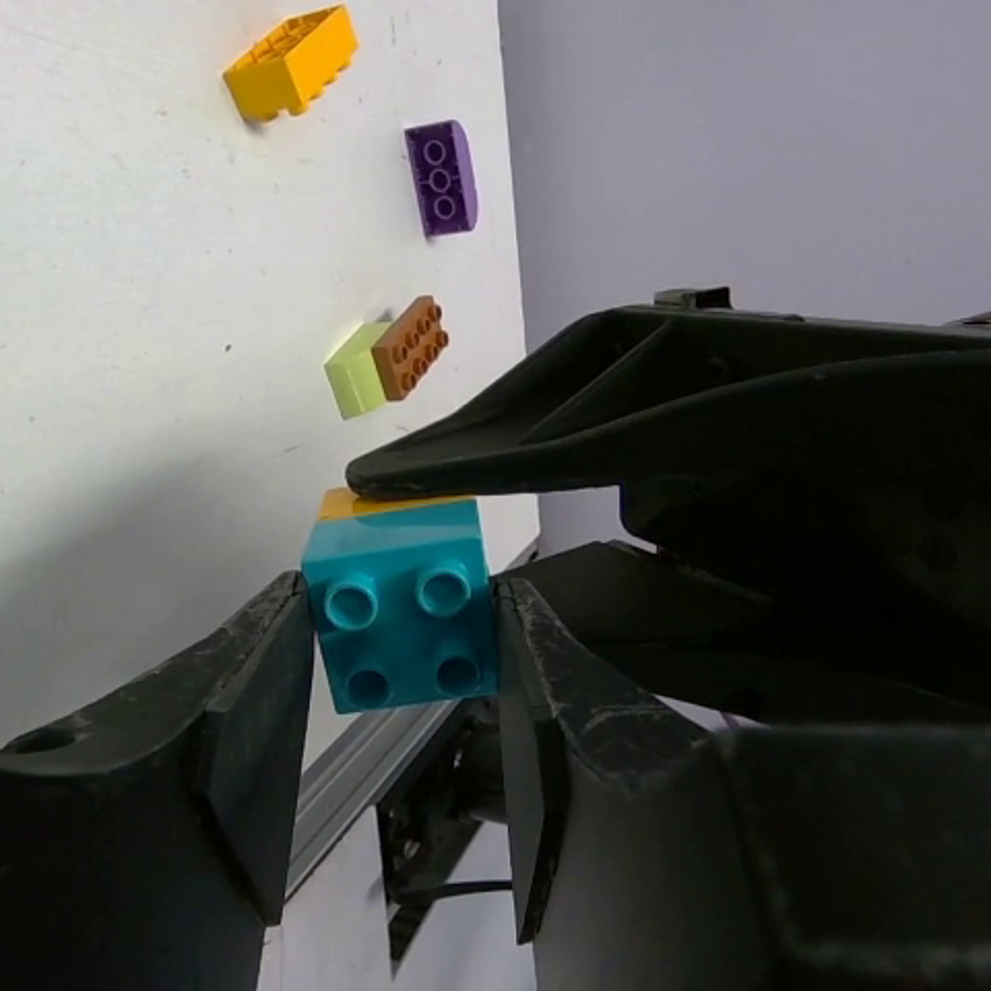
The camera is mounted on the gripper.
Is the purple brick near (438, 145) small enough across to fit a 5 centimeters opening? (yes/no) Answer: yes
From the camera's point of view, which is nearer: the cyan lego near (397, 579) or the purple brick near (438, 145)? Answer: the cyan lego
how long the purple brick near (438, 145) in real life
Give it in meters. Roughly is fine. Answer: 0.06 meters
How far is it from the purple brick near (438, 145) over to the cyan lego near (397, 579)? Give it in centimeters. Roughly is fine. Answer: 41 centimeters
